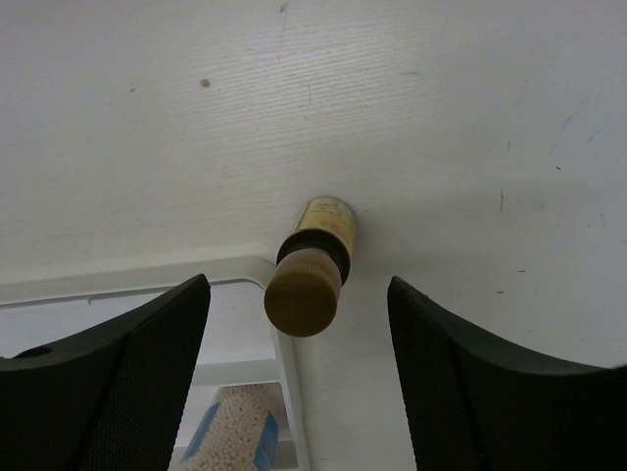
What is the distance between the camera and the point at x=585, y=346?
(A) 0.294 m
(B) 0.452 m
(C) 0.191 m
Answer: (A) 0.294 m
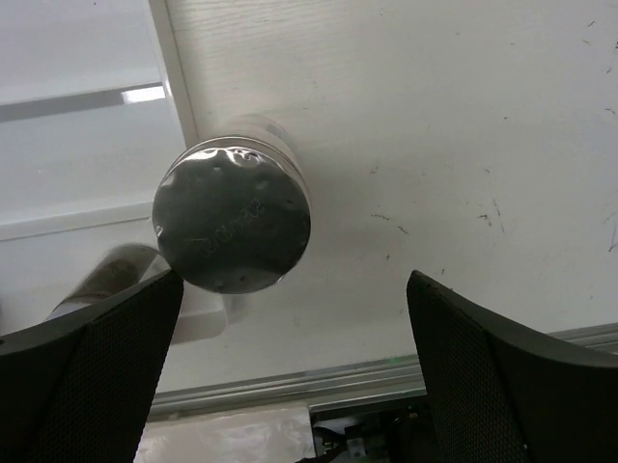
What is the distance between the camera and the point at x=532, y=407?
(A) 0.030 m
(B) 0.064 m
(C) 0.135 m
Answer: (B) 0.064 m
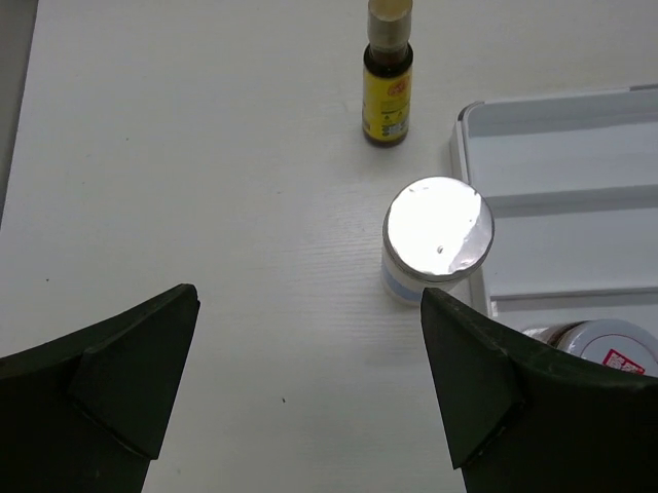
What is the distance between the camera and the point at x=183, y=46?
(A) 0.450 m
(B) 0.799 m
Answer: (A) 0.450 m
